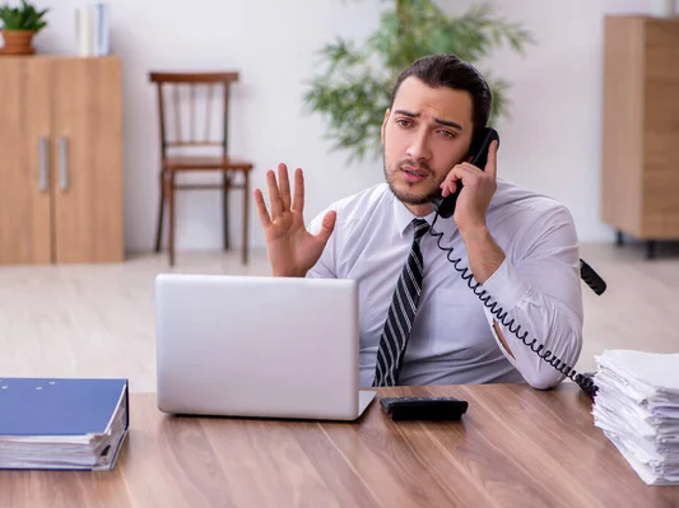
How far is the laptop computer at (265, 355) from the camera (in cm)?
192.0
